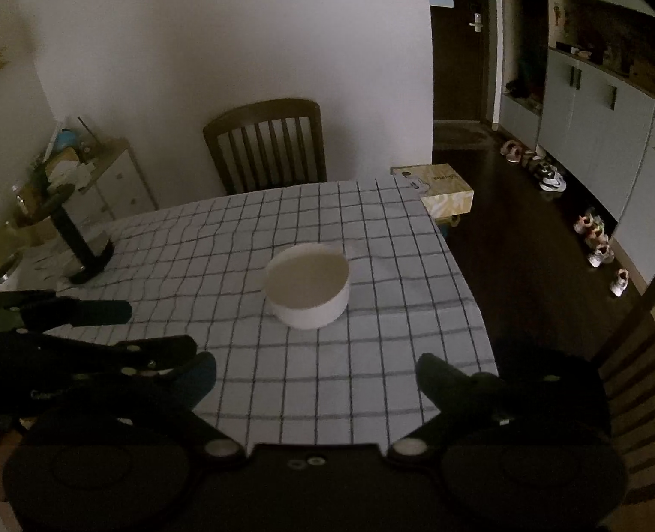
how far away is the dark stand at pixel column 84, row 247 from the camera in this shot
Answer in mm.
Roughly 466 mm
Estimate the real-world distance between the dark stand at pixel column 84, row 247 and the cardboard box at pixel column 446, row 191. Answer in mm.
Roughly 1175 mm
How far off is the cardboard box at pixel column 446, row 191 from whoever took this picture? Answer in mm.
Roughly 1161 mm
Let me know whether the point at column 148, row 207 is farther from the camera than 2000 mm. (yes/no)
No
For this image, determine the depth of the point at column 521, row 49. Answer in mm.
Roughly 1843 mm
